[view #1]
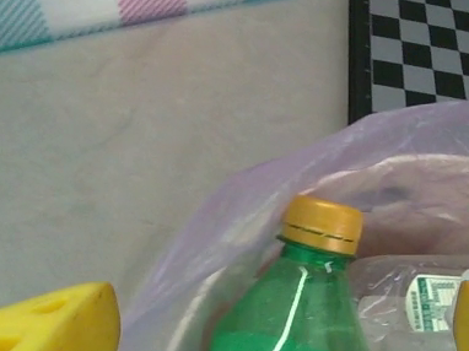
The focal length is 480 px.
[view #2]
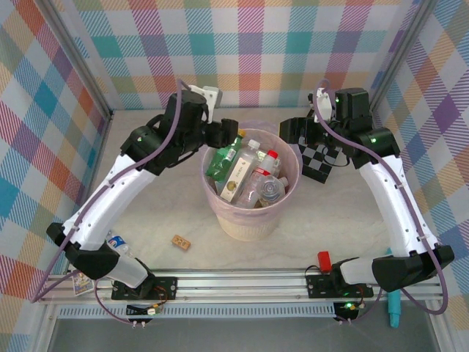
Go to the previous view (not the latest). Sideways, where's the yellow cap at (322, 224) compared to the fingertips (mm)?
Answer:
right 14 mm
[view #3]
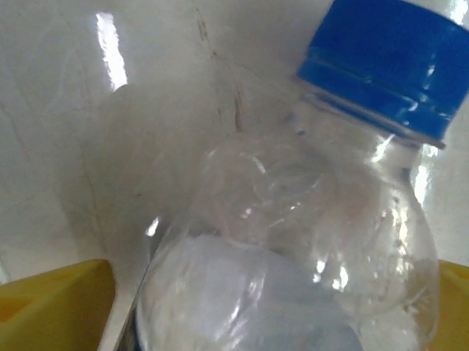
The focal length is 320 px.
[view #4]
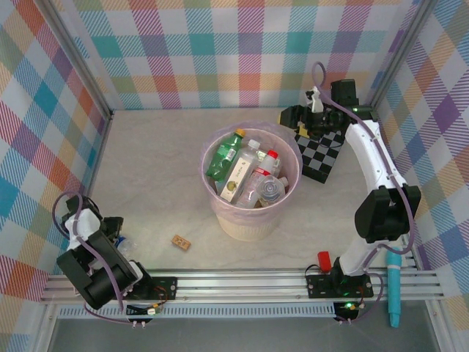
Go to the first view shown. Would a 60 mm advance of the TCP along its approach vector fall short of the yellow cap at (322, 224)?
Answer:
yes
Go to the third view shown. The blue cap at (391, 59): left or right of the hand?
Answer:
right
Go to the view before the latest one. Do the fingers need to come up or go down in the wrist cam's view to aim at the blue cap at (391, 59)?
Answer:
up
